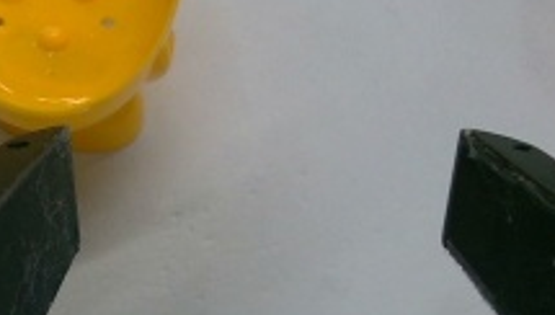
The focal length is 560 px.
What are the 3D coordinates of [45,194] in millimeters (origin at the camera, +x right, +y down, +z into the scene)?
(-38, 6, 89)

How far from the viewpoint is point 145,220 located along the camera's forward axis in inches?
6.49

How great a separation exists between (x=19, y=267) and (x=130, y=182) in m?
0.091

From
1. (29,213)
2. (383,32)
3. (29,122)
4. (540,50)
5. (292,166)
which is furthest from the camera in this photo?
(540,50)

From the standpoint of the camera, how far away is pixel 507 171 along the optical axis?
0.094 m

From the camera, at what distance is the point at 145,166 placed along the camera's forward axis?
0.174 metres

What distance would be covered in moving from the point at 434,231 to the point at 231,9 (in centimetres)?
11.1

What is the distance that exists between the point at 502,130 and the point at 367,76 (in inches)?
2.25

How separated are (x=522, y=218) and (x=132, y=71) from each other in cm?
8.7

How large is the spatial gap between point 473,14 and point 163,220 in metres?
0.173

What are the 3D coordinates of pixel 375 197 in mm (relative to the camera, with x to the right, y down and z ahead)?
(33, 14, 194)

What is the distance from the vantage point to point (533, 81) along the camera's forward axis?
0.248 m

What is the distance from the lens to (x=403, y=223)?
0.630 ft

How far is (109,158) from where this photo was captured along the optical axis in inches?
6.77

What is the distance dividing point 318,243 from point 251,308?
0.102ft

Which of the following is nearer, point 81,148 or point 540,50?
point 81,148

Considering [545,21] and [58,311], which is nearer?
[58,311]

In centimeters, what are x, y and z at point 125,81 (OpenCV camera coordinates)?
(-3.5, -1.7, 12.6)

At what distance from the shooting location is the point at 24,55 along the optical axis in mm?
154

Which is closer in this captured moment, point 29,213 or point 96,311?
point 29,213

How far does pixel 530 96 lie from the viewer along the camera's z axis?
9.55 inches

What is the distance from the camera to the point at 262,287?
0.165 meters

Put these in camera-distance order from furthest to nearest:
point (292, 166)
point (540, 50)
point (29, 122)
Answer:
point (540, 50) → point (292, 166) → point (29, 122)
